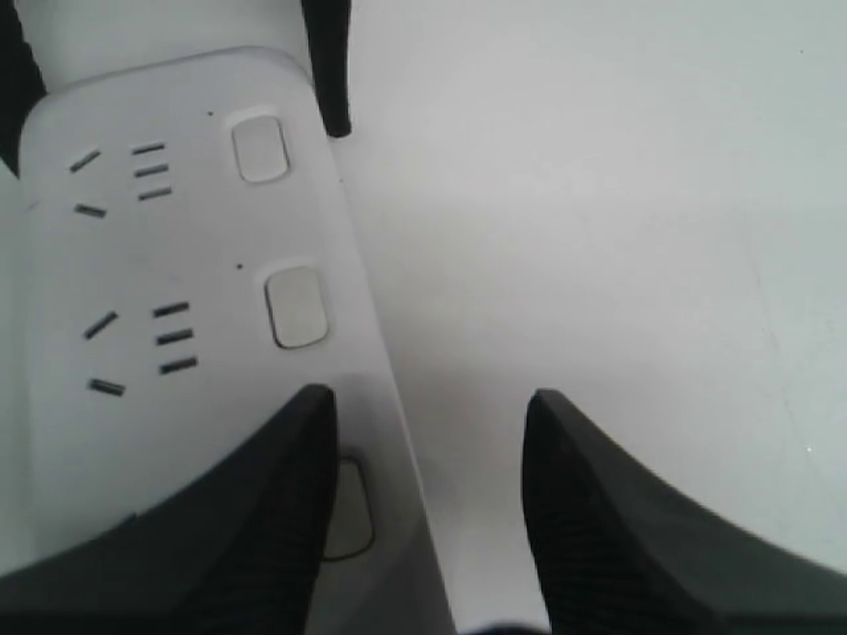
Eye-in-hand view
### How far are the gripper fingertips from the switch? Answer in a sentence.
The straight-line distance between the gripper tips and the switch is 1.6 cm.

